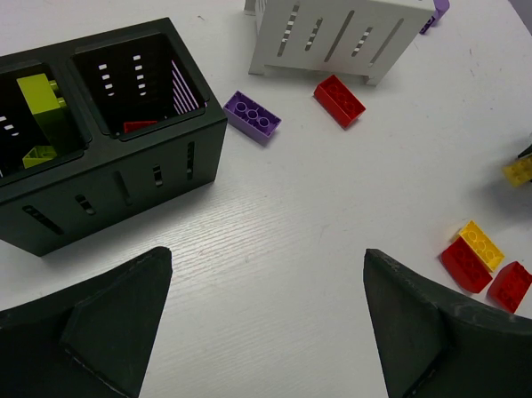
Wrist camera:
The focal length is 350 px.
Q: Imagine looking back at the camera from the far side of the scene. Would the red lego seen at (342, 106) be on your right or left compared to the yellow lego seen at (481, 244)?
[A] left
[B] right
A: [B] right
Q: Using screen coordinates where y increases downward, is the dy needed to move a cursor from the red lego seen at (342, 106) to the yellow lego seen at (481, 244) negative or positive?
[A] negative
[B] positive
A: [B] positive
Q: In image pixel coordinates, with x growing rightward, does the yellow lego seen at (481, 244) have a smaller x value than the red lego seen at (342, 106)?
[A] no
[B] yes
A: [A] no
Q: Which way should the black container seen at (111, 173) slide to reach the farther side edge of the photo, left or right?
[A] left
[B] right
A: [B] right
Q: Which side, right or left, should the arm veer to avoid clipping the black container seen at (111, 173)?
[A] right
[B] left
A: [A] right
